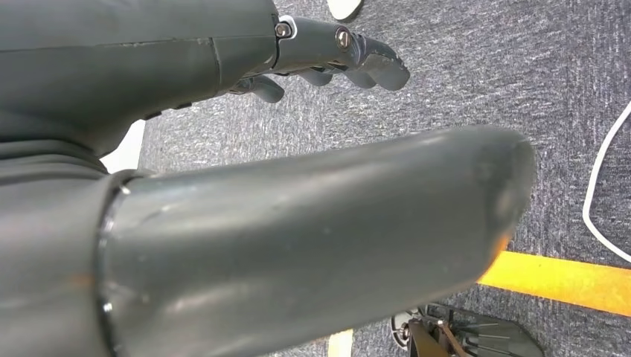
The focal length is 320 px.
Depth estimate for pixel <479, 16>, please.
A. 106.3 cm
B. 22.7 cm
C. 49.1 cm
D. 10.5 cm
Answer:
C.
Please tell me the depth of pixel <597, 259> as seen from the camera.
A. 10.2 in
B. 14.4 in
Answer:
B.
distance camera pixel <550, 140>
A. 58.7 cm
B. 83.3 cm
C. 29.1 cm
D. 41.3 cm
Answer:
D.
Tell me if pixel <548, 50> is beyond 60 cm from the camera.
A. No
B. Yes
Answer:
A.
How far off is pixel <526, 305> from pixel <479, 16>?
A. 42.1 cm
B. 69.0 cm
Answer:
A.
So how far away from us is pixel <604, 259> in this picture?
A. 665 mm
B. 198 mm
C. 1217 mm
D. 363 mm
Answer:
D.
